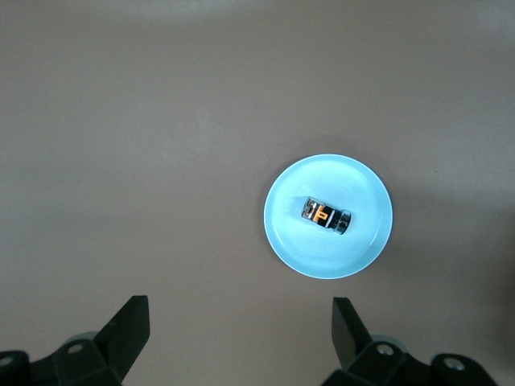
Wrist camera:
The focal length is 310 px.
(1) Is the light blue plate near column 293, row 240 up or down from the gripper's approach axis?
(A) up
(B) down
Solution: (B) down
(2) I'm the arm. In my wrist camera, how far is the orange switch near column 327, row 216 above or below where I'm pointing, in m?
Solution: Up 0.010 meters
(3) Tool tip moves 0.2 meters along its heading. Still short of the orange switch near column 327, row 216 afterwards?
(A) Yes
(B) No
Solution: (A) Yes
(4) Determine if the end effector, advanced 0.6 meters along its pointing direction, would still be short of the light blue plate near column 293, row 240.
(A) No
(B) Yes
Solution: (A) No
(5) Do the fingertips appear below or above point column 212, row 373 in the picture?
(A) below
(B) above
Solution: (B) above
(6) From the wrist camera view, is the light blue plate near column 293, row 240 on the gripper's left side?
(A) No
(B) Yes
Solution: (A) No
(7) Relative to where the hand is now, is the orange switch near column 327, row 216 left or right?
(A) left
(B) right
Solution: (B) right
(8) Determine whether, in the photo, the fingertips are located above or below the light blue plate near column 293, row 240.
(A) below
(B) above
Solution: (A) below
